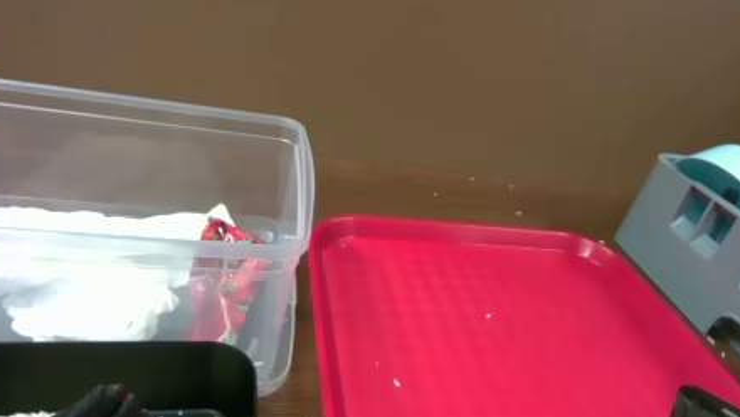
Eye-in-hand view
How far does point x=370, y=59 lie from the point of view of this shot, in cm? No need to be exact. 59
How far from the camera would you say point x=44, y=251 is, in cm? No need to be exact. 25
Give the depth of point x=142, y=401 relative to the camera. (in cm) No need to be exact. 29
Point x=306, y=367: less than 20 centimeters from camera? no
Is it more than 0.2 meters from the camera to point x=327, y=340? yes
